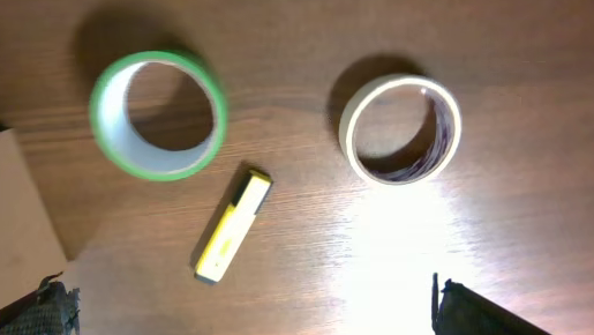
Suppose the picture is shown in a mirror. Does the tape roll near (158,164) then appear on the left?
no
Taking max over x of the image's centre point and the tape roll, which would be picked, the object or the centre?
the centre
